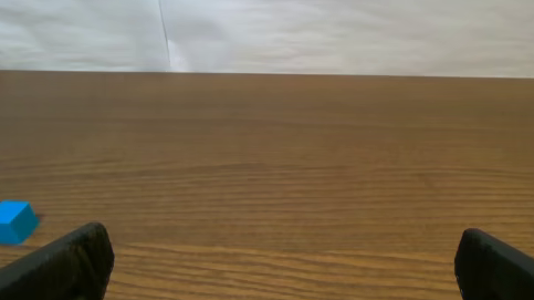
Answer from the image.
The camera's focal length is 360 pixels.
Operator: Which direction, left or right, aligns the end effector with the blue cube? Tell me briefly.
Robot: I'm going with left.
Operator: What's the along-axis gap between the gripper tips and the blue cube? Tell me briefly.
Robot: 6.4 in along the approach axis.
